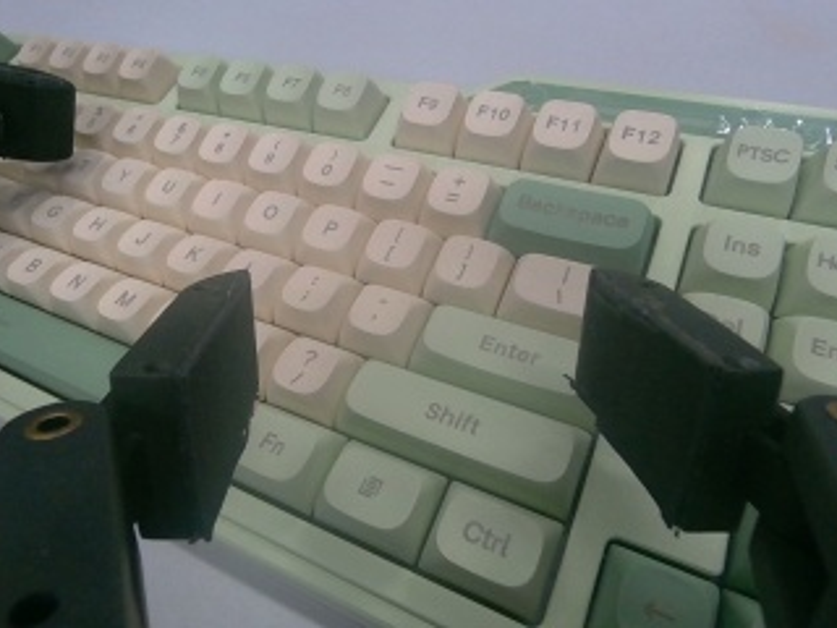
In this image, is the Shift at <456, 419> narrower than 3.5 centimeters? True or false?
true
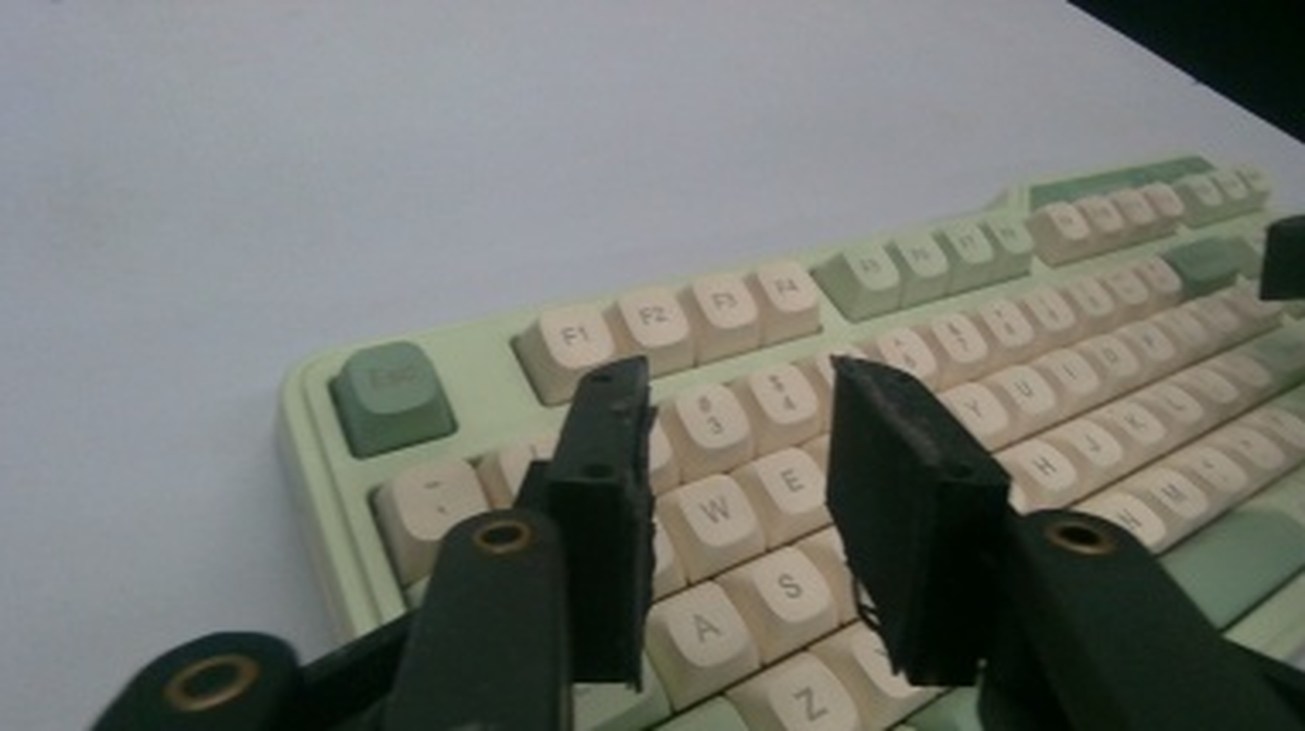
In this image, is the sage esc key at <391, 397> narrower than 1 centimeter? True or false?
false
